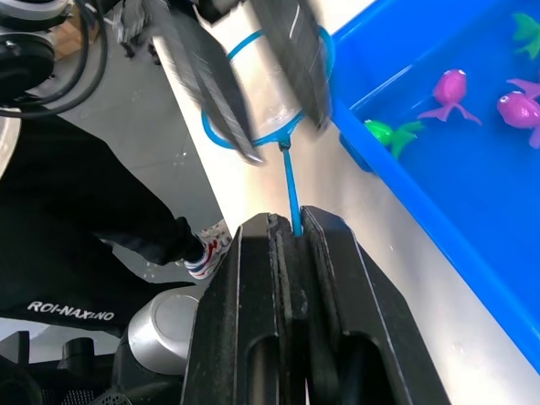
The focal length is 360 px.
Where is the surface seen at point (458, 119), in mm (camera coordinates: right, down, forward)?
(122, -54, 230)

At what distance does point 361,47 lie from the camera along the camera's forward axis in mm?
227

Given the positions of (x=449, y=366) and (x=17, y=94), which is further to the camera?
(x=17, y=94)

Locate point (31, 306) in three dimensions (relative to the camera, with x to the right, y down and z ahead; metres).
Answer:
(-0.404, 0.176, 0.608)

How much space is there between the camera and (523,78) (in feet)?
0.721

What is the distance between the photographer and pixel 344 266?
0.218ft

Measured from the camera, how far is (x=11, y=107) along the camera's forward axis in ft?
0.947

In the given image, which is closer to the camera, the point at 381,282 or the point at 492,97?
the point at 381,282

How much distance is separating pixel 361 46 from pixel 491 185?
4.55 inches

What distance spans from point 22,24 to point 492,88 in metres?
0.318

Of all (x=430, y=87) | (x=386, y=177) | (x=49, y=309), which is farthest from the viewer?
(x=49, y=309)

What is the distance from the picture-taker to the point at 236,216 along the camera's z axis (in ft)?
1.034

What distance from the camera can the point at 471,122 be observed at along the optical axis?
0.225 m

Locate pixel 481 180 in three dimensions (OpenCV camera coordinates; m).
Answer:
(0.125, -0.013, 0.210)

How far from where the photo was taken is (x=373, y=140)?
0.178 metres

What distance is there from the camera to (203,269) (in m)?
1.093

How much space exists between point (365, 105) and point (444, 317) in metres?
0.147

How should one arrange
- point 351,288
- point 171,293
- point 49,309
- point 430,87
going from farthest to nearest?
point 49,309 > point 171,293 > point 430,87 > point 351,288

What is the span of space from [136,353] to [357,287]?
0.339 meters

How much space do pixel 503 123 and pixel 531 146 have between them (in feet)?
0.071

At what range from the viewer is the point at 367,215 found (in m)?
0.245

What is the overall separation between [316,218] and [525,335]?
0.312ft

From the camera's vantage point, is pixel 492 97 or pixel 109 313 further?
pixel 109 313
